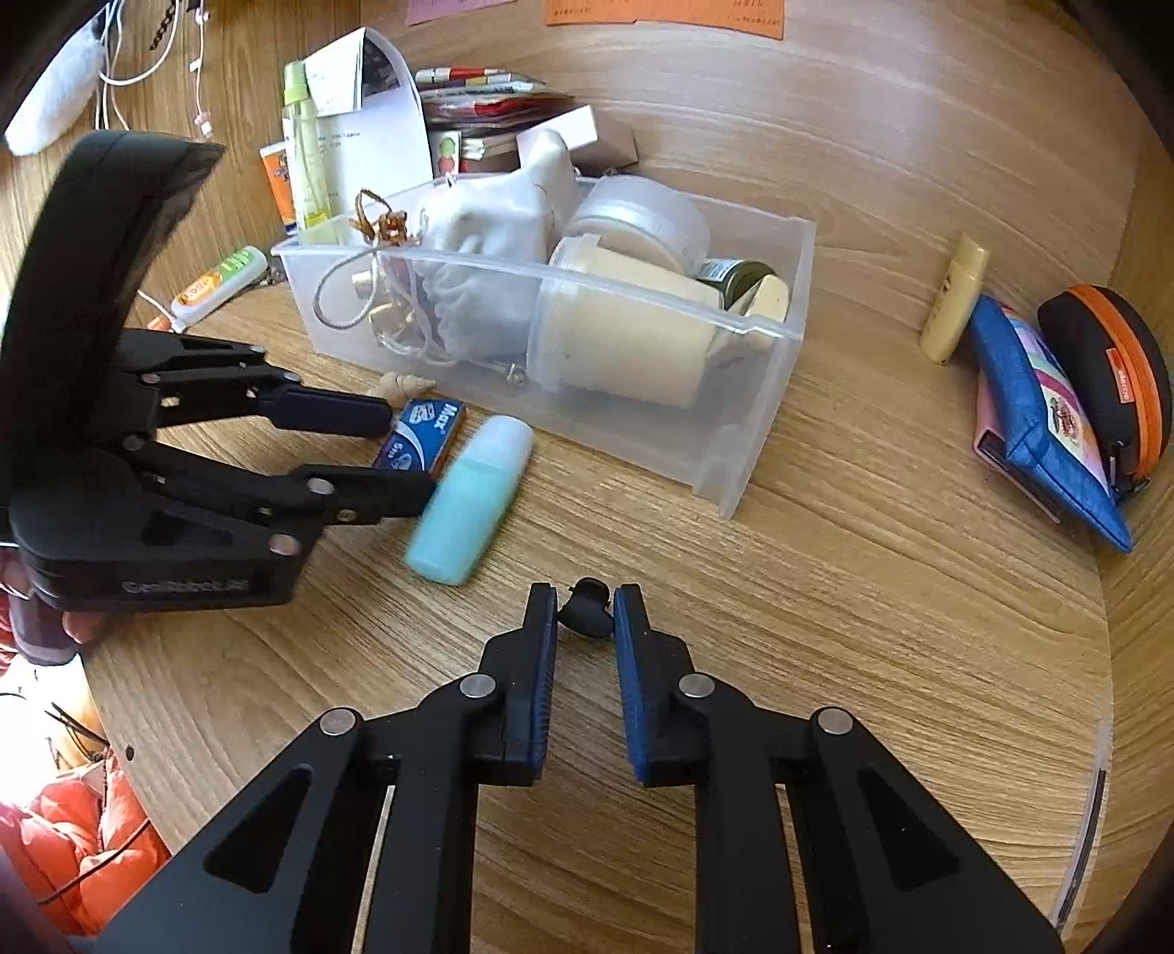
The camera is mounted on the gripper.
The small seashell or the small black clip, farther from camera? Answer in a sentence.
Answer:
I think the small seashell.
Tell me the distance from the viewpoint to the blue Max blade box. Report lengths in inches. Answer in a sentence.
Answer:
The camera is 7 inches from the blue Max blade box.
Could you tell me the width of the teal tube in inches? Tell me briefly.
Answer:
Close to 1 inch.
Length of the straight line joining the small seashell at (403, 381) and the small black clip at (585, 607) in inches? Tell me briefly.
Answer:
Somewhere around 5 inches.
